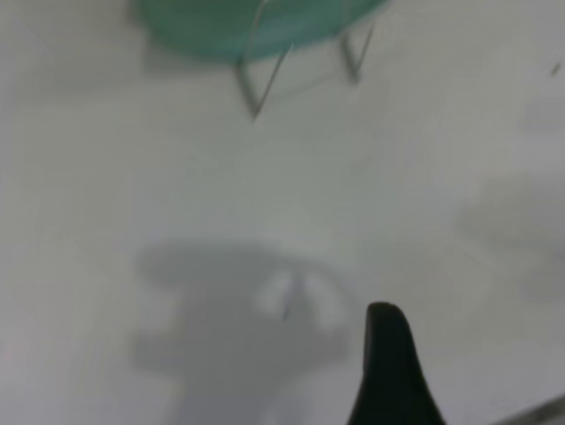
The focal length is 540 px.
the point at 102,325 depth from viewpoint: 401mm.
depth reading for the point at 530,48: 451mm.
the point at 183,402 camera range: 400mm.
the point at 519,364 to the point at 385,227 straight line: 149mm.
the point at 183,402–the point at 149,19 distance: 273mm.
the point at 385,227 depth estimate: 427mm.
3D dist the point at 530,48 to the point at 102,325: 401mm.
the point at 149,19 observed depth: 383mm.
